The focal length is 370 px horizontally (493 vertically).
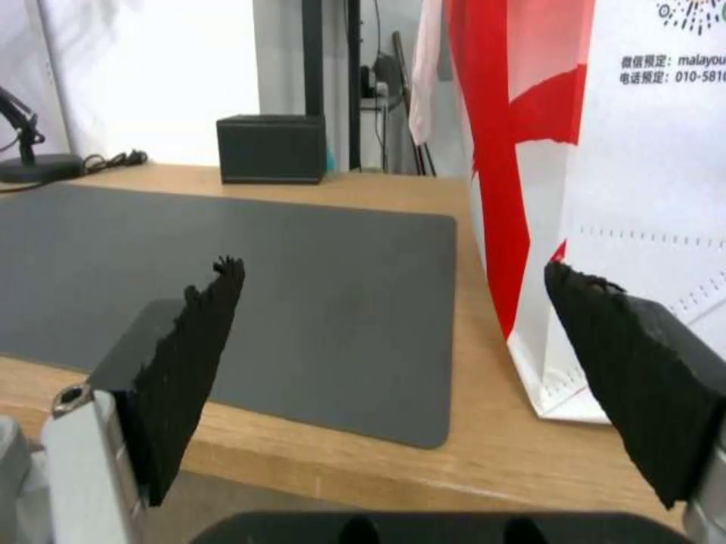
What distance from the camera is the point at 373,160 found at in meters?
2.074

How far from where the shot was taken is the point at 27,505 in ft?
0.232

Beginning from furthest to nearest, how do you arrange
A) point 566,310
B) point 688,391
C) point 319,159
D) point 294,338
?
point 319,159, point 294,338, point 566,310, point 688,391

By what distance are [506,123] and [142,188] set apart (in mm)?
725

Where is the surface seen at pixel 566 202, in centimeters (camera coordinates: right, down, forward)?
(10.5, -2.6, 19.1)

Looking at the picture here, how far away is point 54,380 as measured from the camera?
0.242 meters

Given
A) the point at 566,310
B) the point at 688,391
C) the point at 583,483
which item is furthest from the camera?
the point at 583,483

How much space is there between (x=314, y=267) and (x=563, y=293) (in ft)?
0.910

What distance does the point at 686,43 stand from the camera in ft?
0.555

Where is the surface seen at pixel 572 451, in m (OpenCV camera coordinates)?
(0.103, 0.068, 0.180)

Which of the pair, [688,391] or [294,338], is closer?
[688,391]

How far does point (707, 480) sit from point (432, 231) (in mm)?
385

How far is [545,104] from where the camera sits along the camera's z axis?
0.190 metres

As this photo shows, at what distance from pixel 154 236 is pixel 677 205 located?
1.658 feet

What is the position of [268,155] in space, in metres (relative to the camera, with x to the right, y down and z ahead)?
(-0.188, -0.167, 0.729)

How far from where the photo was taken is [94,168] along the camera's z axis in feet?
2.764

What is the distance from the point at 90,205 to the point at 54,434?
65.3 cm

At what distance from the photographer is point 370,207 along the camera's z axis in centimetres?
57.2

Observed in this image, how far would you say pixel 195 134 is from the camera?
90.5 centimetres

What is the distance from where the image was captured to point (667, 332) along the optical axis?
8.7 cm
